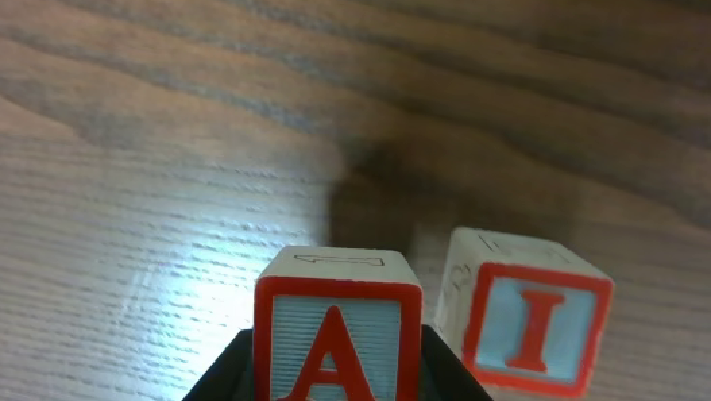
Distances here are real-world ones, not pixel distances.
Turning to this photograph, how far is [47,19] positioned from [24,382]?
0.118 metres

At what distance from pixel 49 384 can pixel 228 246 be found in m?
0.082

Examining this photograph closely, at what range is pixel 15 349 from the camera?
0.453 ft

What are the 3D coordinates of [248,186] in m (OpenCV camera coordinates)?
(-0.031, -0.004, 0.127)

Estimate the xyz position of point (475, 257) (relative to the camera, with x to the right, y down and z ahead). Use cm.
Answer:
(2.7, 1.3, 10.2)

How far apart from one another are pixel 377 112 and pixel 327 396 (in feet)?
0.247

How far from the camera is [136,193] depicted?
128mm

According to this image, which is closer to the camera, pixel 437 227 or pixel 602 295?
pixel 602 295

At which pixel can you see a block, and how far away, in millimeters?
[337,363], 78 millimeters

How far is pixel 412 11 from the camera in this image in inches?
4.64

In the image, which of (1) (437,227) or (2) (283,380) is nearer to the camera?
(2) (283,380)

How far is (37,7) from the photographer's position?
12.0 centimetres

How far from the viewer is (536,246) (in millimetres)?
117

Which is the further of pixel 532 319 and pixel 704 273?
pixel 704 273

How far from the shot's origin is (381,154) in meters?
0.124

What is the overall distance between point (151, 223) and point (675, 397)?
164mm

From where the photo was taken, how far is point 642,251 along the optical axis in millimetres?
127

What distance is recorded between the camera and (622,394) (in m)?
0.134
